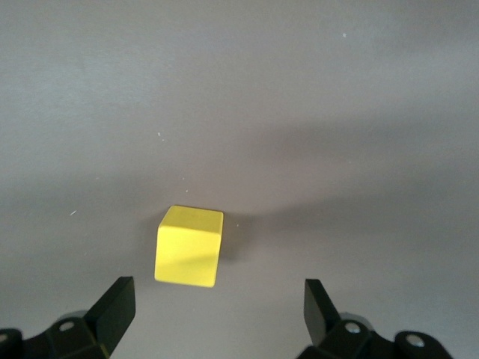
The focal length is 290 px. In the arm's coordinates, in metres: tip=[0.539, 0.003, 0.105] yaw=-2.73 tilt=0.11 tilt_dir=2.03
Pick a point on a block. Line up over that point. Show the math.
Block: pixel (188, 242)
Spot straight below the gripper: (228, 215)
Gap right in the picture ≈ -0.030 m
Gap up in the picture ≈ -0.004 m
Picture right, in the arm's axes = (cos(yaw), sin(yaw)) = (cos(-2.73), sin(-2.73)) = (-0.916, -0.400)
Picture up, in the arm's axes = (-sin(yaw), cos(yaw)) = (0.400, -0.916)
Move = gap right * picture right + gap up * picture up = -0.030 * (-0.916, -0.400) + (-0.004) * (0.400, -0.916) = (0.026, 0.016) m
Target = tip + move = (0.539, 0.003) + (0.026, 0.016) = (0.565, 0.019) m
Distance to move = sqrt(0.026^2 + 0.016^2) = 0.031 m
Lined up to begin with (within 0.02 m)? 0.031 >= 0.02, so no
